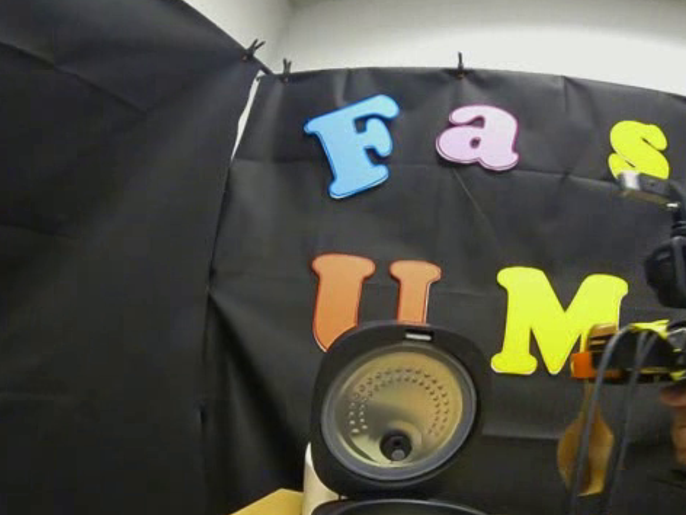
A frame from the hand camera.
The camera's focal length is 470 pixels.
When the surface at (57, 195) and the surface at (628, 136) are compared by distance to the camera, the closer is the surface at (57, 195).
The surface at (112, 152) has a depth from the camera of 1026 mm.
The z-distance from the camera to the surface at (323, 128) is 1364 mm.
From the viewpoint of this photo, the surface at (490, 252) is 1133 mm away.
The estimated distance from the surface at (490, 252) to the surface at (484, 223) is 92 mm.
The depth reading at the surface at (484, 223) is 1163 mm.
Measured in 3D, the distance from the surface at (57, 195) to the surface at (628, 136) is 1463 mm.
